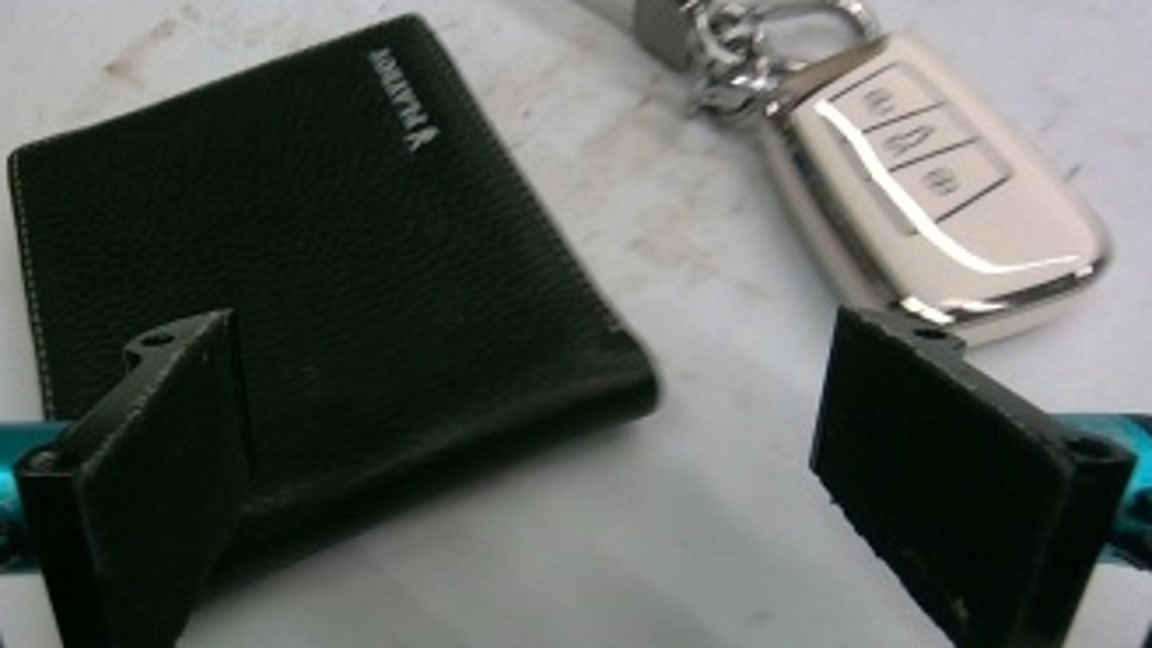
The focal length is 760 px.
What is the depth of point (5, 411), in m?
0.151
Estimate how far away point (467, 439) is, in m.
0.121
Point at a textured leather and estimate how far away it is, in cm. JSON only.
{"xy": [253, 197], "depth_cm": 14.6}
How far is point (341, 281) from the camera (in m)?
0.133
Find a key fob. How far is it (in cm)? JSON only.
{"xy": [954, 232], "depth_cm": 12.8}
